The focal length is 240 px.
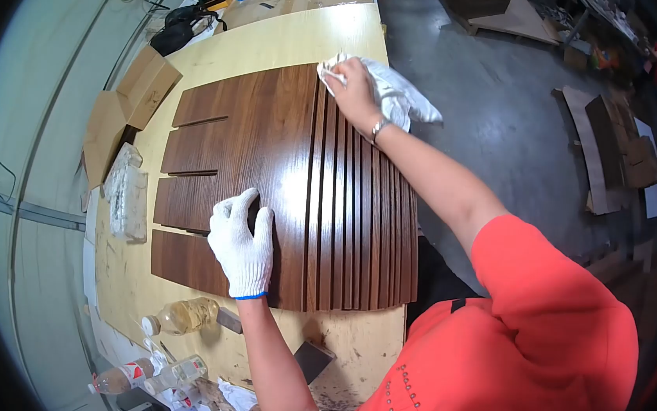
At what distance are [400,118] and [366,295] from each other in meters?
0.324

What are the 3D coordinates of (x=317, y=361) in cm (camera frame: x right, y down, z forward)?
(-2.6, 32.7, 42.7)

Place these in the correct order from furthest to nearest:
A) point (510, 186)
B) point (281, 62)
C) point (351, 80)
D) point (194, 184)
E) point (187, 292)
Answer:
point (510, 186), point (281, 62), point (187, 292), point (194, 184), point (351, 80)

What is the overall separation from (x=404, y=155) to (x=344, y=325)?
13.76 inches

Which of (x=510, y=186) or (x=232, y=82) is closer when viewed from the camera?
(x=232, y=82)

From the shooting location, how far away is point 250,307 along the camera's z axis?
283mm

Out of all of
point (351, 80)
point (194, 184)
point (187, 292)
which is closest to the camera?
point (351, 80)

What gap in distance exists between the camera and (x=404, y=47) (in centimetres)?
145.3

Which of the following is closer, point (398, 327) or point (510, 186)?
point (398, 327)

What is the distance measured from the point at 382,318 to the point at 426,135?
120.4 cm

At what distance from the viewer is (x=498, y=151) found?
4.020 ft

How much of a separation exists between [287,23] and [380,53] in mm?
352

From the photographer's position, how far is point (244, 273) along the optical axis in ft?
0.954

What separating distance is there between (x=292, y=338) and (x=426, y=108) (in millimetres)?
610

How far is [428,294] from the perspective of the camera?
2.053 ft

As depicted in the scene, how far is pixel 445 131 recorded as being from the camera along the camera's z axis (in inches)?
51.68

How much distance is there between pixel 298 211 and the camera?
13.65 inches

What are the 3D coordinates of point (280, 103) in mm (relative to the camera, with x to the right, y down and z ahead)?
(-84, -173, 381)

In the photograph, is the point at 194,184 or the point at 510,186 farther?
the point at 510,186

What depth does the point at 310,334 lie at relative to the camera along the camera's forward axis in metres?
0.461

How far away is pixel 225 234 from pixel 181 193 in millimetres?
176

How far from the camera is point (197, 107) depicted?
42.2 centimetres

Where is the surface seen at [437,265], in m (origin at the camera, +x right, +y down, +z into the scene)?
(0.377, 0.217, 0.764)
